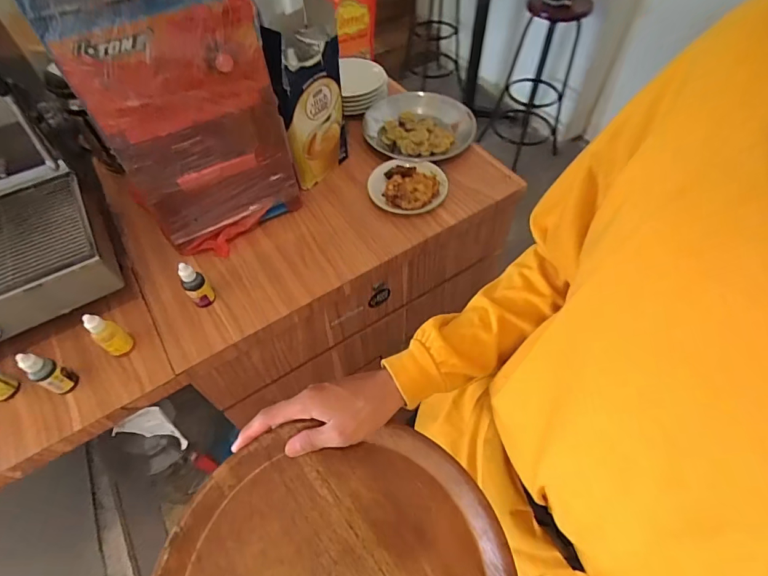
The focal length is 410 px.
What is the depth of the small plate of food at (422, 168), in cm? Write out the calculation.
Opposite edges: (366, 187), (449, 187)
Real span ≈ 13.9 cm
Span in pixels = 449 - 366 = 83 px
Depth = focal length · real span / span in pixels = 410 · 13.9 / 83 = 68.7 cm
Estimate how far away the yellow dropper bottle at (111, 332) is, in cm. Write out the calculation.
Opposite edges: (82, 315), (130, 352)
Real span ≈ 7.6 cm
Span in pixels = √((130 - 82)² + (352 - 315)²) = 61 px
Depth = focal length · real span / span in pixels = 410 · 7.6 / 61 = 51.1 cm
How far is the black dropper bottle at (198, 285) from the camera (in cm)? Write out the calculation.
Opposite edges: (180, 262), (209, 305)
Real span ≈ 7.2 cm
Span in pixels = √((209 - 180)² + (305 - 262)²) = 52 px
Depth = focal length · real span / span in pixels = 410 · 7.2 / 52 = 56.8 cm
